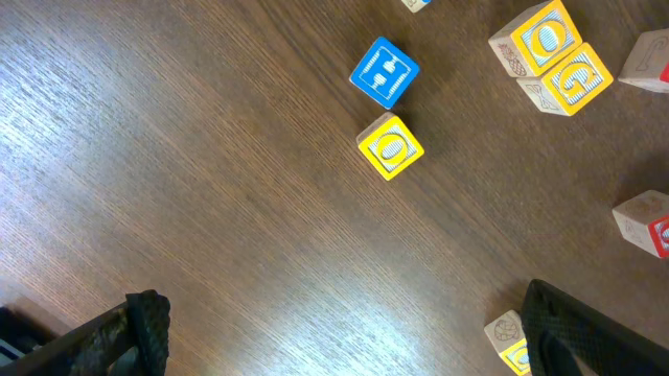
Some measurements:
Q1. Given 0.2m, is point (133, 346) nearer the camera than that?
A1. yes

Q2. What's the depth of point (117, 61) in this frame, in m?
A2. The camera is 0.227m from point (117, 61).

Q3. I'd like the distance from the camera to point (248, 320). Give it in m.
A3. That's 0.286m.

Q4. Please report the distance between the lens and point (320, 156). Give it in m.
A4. 0.244m from the camera.

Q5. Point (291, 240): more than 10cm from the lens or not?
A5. yes

